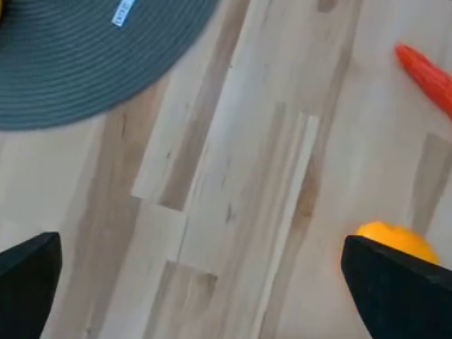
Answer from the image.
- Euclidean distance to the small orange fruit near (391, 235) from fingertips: 22.1 centimetres
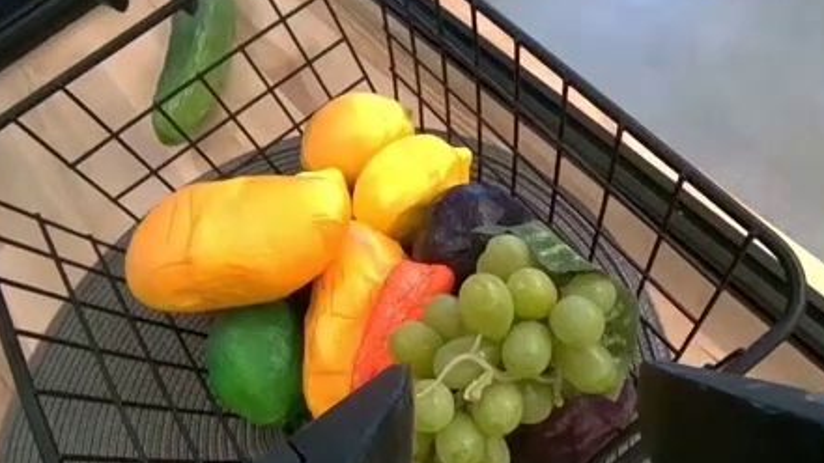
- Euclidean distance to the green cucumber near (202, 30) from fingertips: 42.4 centimetres
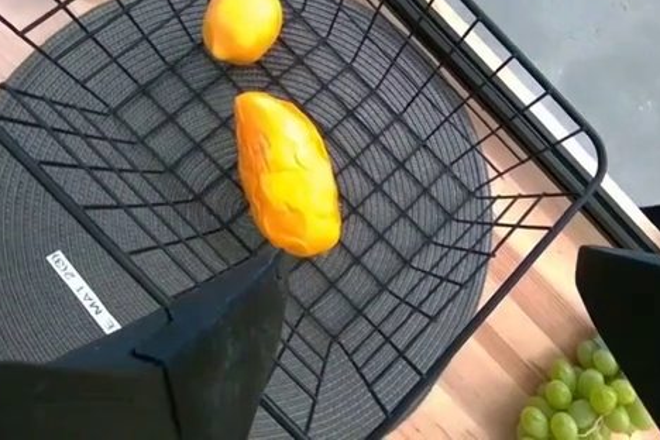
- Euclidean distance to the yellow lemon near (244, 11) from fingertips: 27.6 centimetres
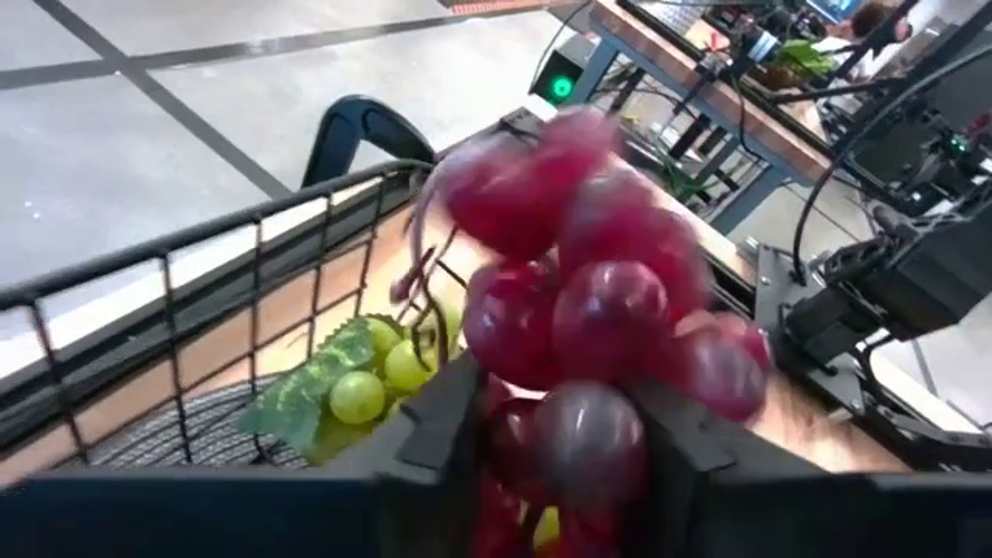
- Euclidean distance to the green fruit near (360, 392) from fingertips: 7.1 centimetres
